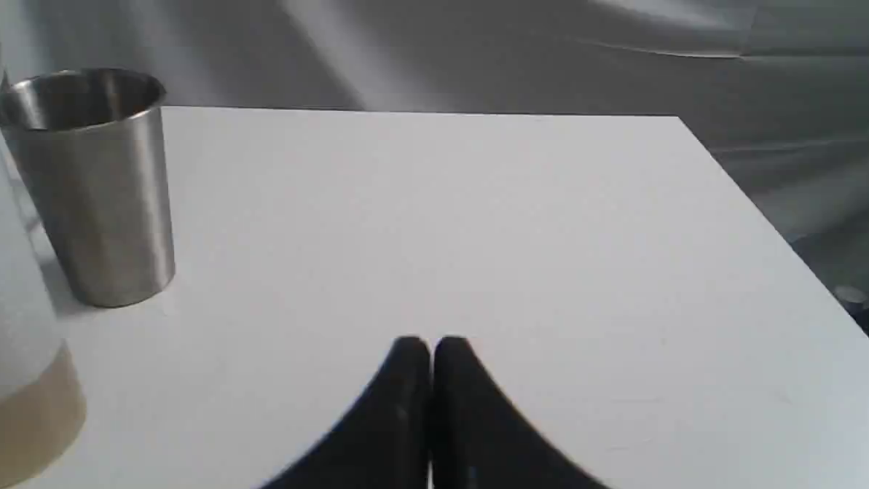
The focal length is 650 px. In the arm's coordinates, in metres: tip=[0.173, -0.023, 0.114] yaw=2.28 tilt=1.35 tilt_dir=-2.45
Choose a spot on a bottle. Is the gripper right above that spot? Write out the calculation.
Bottle: at (1, 329)
Spot straight below the gripper: below the image
Gap right in the image ≈ -0.166 m
Gap up in the image ≈ 0.114 m
Image right, in the arm's axes = (cos(yaw), sin(yaw)) = (cos(2.28), sin(2.28)) = (-0.651, 0.759)
Image up, in the arm's axes = (-sin(yaw), cos(yaw)) = (-0.759, -0.651)
Move = gap right * image right + gap up * image up = -0.166 * (-0.651, 0.759) + 0.114 * (-0.759, -0.651) = (0.022, -0.200) m
New position = tip + move = (0.173, -0.023) + (0.022, -0.200) = (0.195, -0.223) m
Distance to move = sqrt(0.022^2 + (-0.200)^2) = 0.201 m
Lined up (within 0.02 m)? 0.201 >= 0.02, so no
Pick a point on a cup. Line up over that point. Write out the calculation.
Cup: at (93, 186)
Spot straight below the gripper: below the image
Gap right in the image ≈ -0.176 m
Gap up in the image ≈ 0.223 m
Image right, in the arm's axes = (cos(yaw), sin(yaw)) = (cos(2.28), sin(2.28)) = (-0.651, 0.759)
Image up, in the arm's axes = (-sin(yaw), cos(yaw)) = (-0.759, -0.651)
Move = gap right * image right + gap up * image up = -0.176 * (-0.651, 0.759) + 0.223 * (-0.759, -0.651) = (-0.055, -0.279) m
New position = tip + move = (0.173, -0.023) + (-0.055, -0.279) = (0.118, -0.302) m
Distance to move = sqrt((-0.055)^2 + (-0.279)^2) = 0.284 m
Lined up before moving (within 0.02 m)? 0.284 >= 0.02, so no
